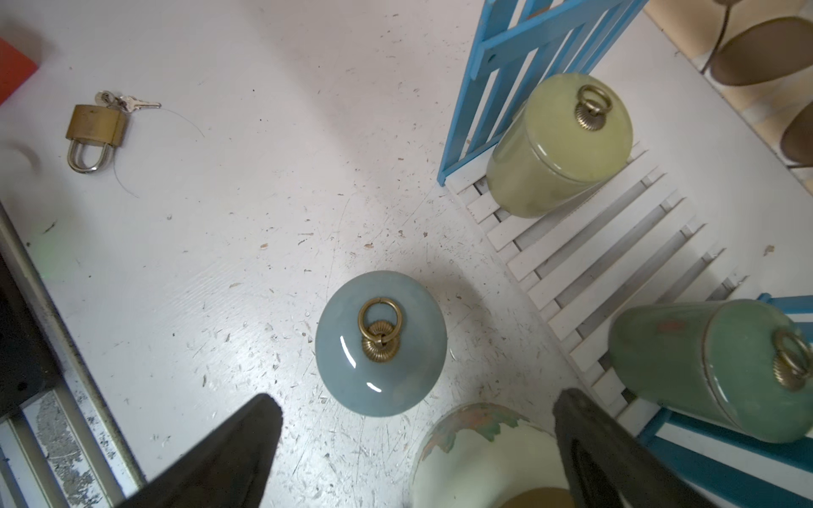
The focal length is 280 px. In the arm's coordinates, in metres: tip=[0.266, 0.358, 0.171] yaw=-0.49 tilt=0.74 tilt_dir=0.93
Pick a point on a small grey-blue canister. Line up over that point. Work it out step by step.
Small grey-blue canister: pixel (381, 347)
Going straight down, the gripper lands at: (398, 377)
Offset right in the image ≈ -0.010 m
Offset up in the image ≈ 0.015 m
Image right, in the arm's axes = (cos(yaw), sin(yaw)) = (cos(-0.49), sin(-0.49)) = (0.882, -0.471)
Image up, in the arm's axes = (-sin(yaw), cos(yaw)) = (0.471, 0.882)
Move = offset right × image right + offset up × image up = -0.010 × (0.882, -0.471) + 0.015 × (0.471, 0.882) = (-0.002, 0.018) m
Target = tip + move = (0.266, 0.358) + (-0.002, 0.018) = (0.264, 0.376) m
Length of the move = √((-0.002)² + 0.018²) = 0.018 m
Lined up to begin with (within 0.02 m)? 0.018 < 0.02, so yes
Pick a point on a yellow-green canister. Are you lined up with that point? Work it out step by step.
Yellow-green canister: pixel (559, 144)
Going straight down, the gripper lands at: (398, 377)
Offset right in the image ≈ 0.101 m
Offset up in the image ≈ 0.136 m
Image right, in the arm's axes = (cos(yaw), sin(yaw)) = (cos(-0.49), sin(-0.49)) = (0.882, -0.471)
Image up, in the arm's axes = (-sin(yaw), cos(yaw)) = (0.471, 0.882)
Move = offset right × image right + offset up × image up = 0.101 × (0.882, -0.471) + 0.136 × (0.471, 0.882) = (0.153, 0.072) m
Target = tip + move = (0.266, 0.358) + (0.153, 0.072) = (0.419, 0.430) m
Length of the move = √(0.153² + 0.072²) = 0.169 m
Lined up (within 0.02 m)? 0.169 ≥ 0.02, so no
